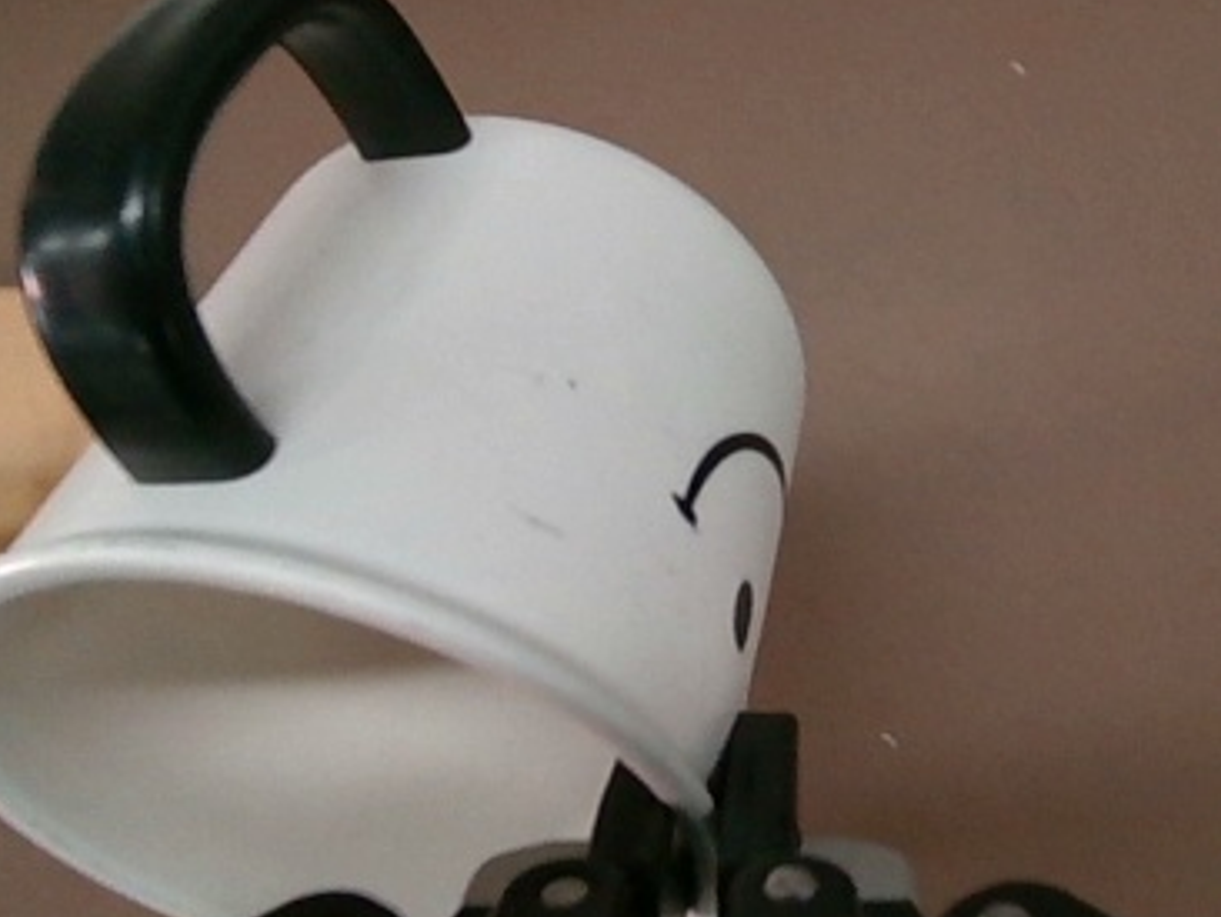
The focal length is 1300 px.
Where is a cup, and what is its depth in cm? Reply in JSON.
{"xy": [408, 545], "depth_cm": 12.1}
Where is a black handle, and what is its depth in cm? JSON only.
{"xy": [111, 311], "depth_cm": 10.9}
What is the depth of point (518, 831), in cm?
18.4
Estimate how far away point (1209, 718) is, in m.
0.414
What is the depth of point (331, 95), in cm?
15.5
